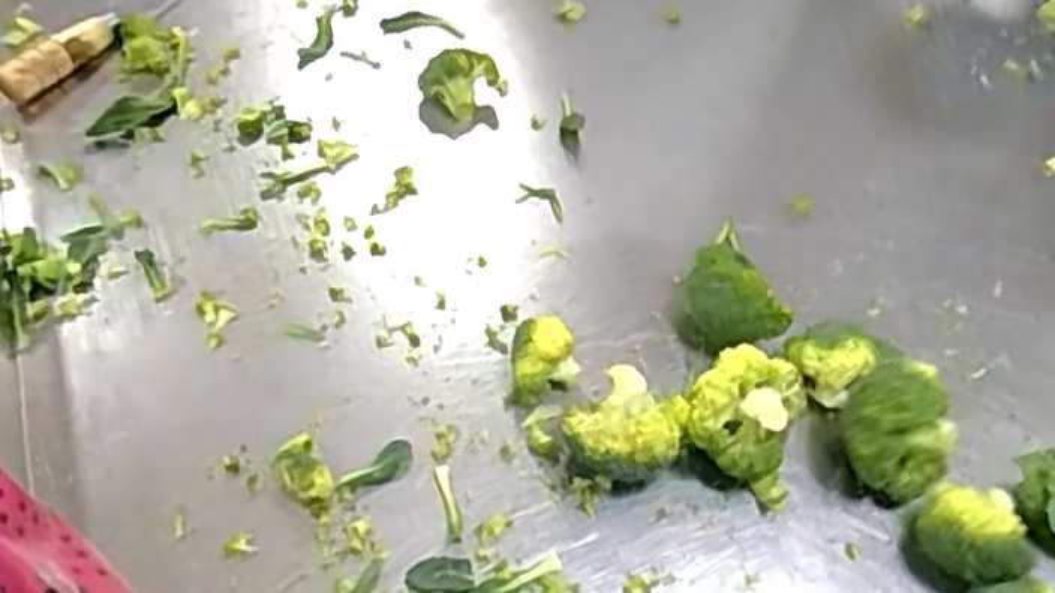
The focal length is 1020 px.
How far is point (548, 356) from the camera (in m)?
0.56
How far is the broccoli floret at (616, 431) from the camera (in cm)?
54.5
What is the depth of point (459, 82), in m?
0.70
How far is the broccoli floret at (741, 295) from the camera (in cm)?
60.0
